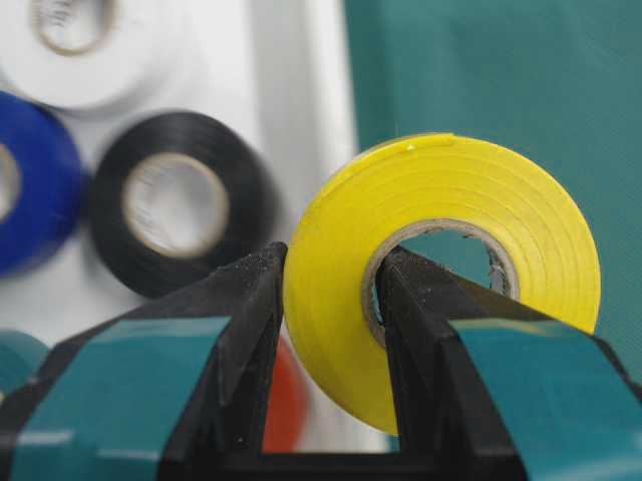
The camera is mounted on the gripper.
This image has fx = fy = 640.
Q: Let me know the depth of the tape seen at 451,205.
A: Around 12.7 cm
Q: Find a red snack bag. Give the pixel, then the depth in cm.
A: I don't see any red snack bag in this image.
Q: Which one's nearer, the surface at 274,223 or the surface at 190,404?
A: The surface at 190,404
Q: If you measured from the camera, how much farther would the surface at 126,57 be than the surface at 572,346?
A: Around 16.3 cm
